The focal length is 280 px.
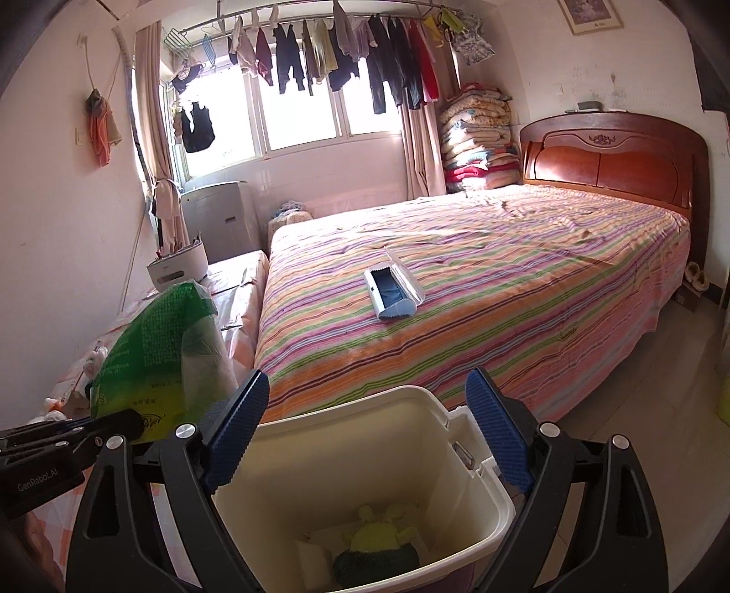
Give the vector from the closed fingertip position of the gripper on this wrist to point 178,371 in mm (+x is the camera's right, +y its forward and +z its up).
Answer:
(-112, 6, -6)

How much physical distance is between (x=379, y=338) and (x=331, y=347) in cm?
6.0

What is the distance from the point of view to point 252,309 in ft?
1.832

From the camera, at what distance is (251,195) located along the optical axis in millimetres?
2279

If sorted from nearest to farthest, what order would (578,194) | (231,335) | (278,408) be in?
(278,408) → (231,335) → (578,194)

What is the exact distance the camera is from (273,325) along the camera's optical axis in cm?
44.9

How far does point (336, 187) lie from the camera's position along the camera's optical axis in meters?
2.620

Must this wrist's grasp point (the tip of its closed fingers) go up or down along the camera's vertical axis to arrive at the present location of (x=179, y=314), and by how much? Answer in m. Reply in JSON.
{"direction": "up", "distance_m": 0.028}

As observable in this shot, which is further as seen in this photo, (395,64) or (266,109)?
(266,109)

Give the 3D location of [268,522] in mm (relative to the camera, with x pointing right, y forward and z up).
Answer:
(-103, 213, -234)

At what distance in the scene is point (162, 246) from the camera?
1.414 m

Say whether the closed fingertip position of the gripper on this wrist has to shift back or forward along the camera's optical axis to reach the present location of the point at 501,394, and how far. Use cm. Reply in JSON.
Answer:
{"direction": "back", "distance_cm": 4.4}

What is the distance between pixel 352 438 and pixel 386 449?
0.037 m

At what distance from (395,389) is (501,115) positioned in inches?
109.18

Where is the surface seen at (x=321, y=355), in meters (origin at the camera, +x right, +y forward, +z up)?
(-0.053, 0.330, -0.067)

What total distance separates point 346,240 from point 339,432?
0.683 metres

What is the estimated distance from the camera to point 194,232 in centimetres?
188.6

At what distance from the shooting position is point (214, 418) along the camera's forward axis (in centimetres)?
7.5

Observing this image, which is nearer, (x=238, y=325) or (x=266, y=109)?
(x=238, y=325)

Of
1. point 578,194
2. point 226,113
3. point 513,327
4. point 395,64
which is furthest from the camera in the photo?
point 226,113

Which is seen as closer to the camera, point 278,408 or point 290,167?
point 278,408

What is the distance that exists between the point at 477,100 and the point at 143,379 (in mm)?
2761

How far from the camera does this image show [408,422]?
0.814ft

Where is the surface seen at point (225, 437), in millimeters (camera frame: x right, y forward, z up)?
(-43, 70, -42)

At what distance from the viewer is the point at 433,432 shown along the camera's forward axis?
0.758 feet

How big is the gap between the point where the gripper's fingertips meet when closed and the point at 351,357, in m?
0.199

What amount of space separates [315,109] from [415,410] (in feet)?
9.474
